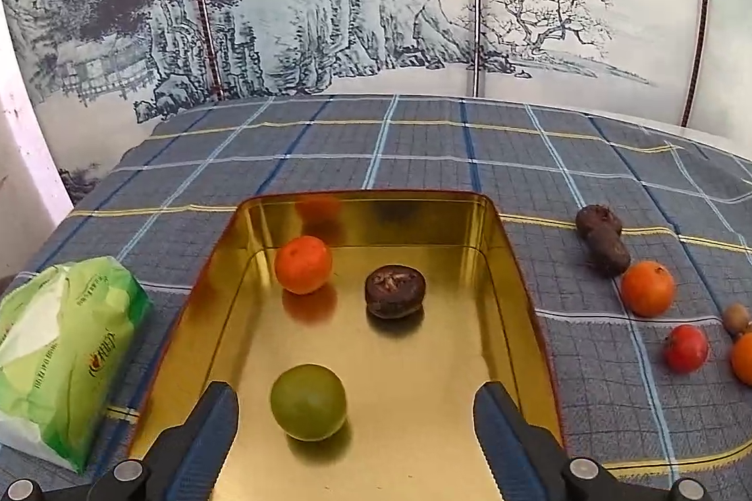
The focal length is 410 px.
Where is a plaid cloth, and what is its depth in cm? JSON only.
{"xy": [518, 160], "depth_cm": 41.0}
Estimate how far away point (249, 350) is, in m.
0.24
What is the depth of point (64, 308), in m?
0.20
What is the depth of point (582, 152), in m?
0.43
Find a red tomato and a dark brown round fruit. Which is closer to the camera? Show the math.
Red tomato: pixel (687, 347), depth ~ 18.5 cm
Dark brown round fruit: pixel (394, 290), depth ~ 24.1 cm
Comparison: 18.5 < 24.1
Answer: red tomato
